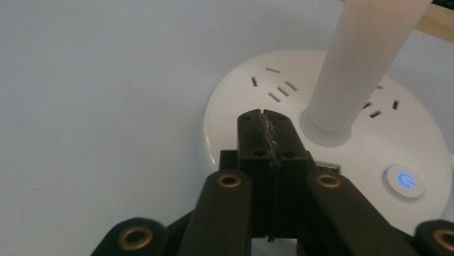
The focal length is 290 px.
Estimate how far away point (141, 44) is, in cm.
21.1
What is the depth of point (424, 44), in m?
0.229
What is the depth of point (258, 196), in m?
0.074
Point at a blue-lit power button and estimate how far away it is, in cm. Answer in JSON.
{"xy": [405, 180], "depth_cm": 11.9}
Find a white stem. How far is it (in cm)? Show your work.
Location: (370, 40)
Opposite edges: (338, 19), (396, 56)
Size in the image = √((396 - 338)² + (56 - 19)²) = 69 px
Actual size ≈ 2.2 cm
Depth = focal length × actual size / size in the image = 290 × 2.2 / 69 = 9.2 cm
